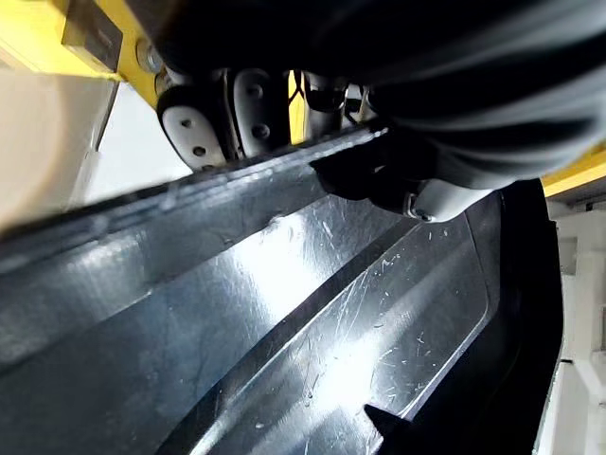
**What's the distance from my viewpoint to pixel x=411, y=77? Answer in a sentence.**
The range from the camera to pixel x=411, y=77 is 7.0 centimetres.

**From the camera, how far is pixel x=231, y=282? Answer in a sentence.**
Relative to the camera, pixel x=231, y=282 sits at a depth of 14.8 centimetres.

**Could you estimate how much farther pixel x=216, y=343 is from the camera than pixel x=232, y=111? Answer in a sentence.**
The distance from the camera to pixel x=216, y=343 minus the distance to pixel x=232, y=111 comes out to 6.2 centimetres.

